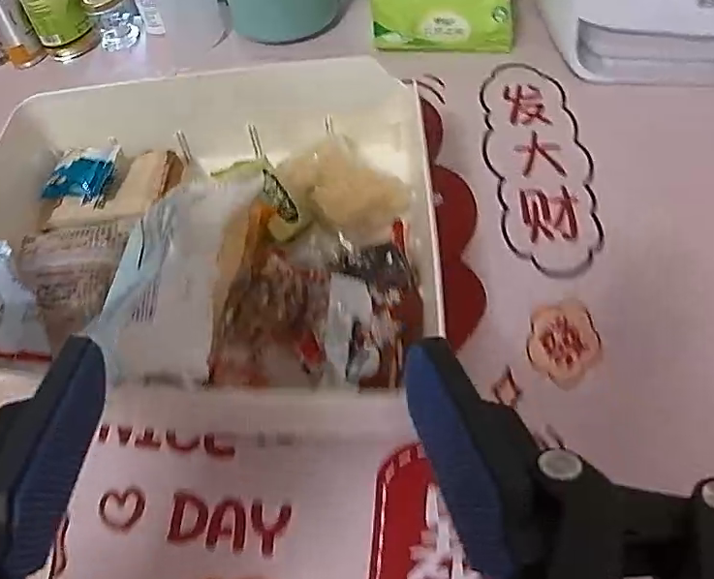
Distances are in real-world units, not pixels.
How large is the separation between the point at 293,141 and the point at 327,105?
45 mm

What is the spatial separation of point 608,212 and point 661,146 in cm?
9.3

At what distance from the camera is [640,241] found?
0.39 m

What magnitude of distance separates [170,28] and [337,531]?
49.6 centimetres

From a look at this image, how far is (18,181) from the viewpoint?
400 mm

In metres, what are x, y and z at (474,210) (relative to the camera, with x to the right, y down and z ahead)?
(0.086, -0.055, 0.422)

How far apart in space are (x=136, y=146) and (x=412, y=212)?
0.23 meters

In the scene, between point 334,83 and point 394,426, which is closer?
point 394,426

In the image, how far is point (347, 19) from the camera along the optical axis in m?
0.56

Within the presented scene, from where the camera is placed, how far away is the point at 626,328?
36.1cm

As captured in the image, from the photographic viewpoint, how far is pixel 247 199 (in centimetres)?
32.0

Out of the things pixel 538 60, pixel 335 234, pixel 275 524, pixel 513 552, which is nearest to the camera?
pixel 513 552

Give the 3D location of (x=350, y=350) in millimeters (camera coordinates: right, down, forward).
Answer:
(-3, 33, 327)

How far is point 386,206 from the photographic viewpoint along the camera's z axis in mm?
397

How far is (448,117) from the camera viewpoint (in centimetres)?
47.2

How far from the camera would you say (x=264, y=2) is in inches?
19.85

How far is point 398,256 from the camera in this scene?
37.0cm

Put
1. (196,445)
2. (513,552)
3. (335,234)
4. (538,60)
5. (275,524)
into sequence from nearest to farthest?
(513,552) < (275,524) < (196,445) < (335,234) < (538,60)

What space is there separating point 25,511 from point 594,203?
0.42 meters

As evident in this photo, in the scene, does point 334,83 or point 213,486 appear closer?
point 213,486

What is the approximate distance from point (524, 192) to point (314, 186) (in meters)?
0.16

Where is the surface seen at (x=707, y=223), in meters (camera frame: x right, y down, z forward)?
(0.270, -0.038, 0.395)

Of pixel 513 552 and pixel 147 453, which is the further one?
pixel 147 453
